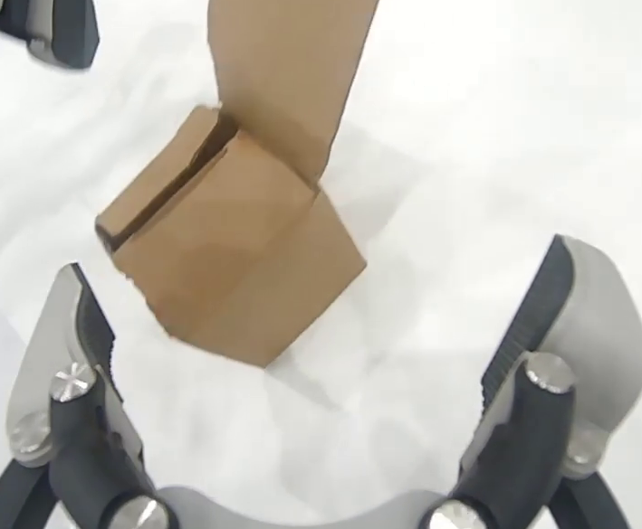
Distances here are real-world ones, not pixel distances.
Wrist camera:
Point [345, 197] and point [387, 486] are 14.6 centimeters apart.
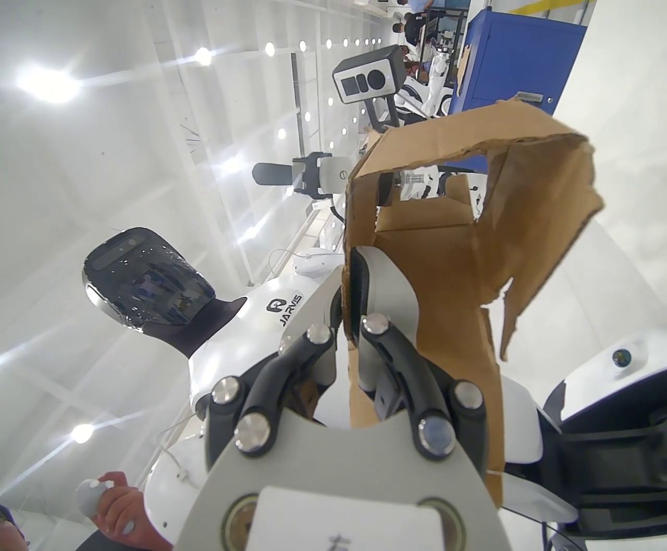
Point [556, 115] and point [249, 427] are 81.2 centimeters apart.
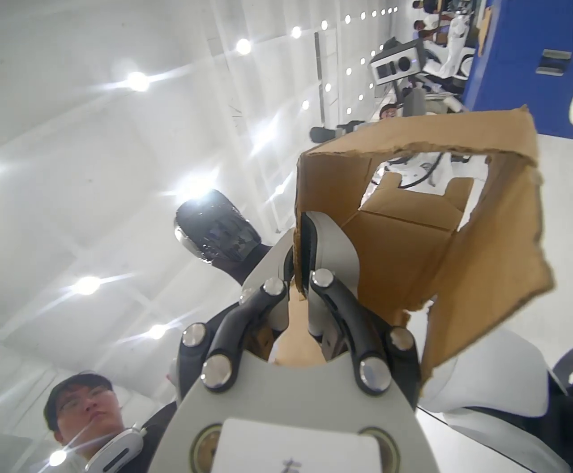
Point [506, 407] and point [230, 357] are 58.2 centimeters apart.
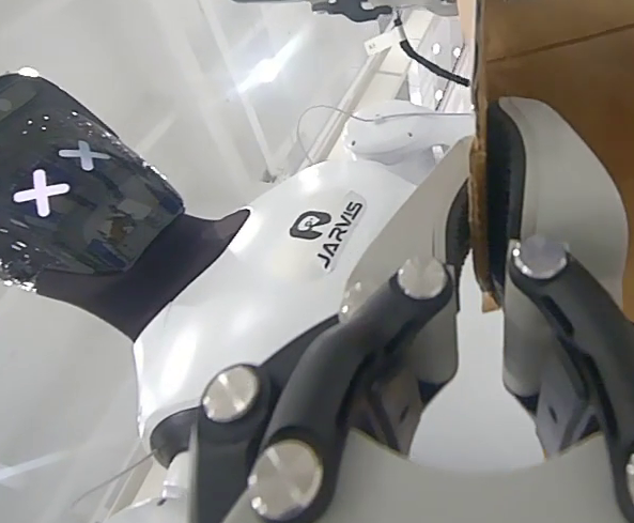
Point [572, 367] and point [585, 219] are 2.7 centimeters apart.
